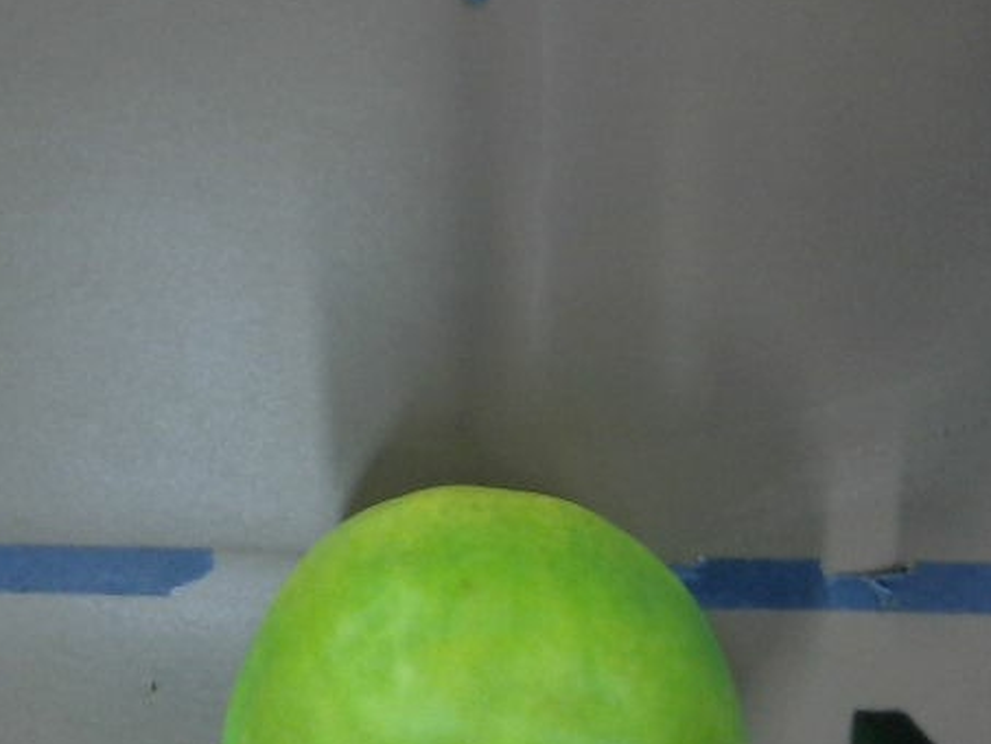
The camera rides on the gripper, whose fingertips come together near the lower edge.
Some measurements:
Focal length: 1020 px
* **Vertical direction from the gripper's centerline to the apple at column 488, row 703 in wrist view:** up
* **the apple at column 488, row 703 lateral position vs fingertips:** left by 0.8 centimeters
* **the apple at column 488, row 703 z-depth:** 12.4 centimeters
